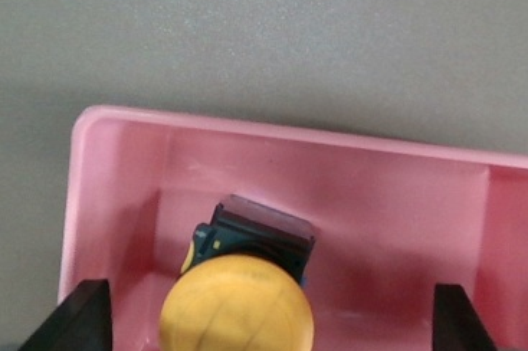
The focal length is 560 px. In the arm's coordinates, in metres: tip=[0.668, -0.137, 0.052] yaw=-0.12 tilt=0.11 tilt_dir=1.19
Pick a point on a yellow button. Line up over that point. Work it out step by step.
Yellow button: pixel (235, 315)
Going straight down, the gripper lands at: (277, 298)
Gap right in the image: about -0.009 m
Gap up in the image: about 0.008 m (measured in the arm's xy plane; from this camera angle, the point appears below the landing spot)
Image right, in the arm's axes = (cos(yaw), sin(yaw)) = (cos(-0.12), sin(-0.12)) = (0.993, -0.120)
Image up, in the arm's axes = (-sin(yaw), cos(yaw)) = (0.120, 0.993)
Move = gap right * image right + gap up * image up = -0.009 * (0.993, -0.120) + 0.008 * (0.120, 0.993) = (-0.008, 0.009) m
New position = tip + move = (0.668, -0.137) + (-0.008, 0.009) = (0.660, -0.128) m
Length of the move = sqrt((-0.008)^2 + 0.009^2) = 0.012 m
Lined up before the move (within 0.02 m)? 0.012 < 0.02, so yes
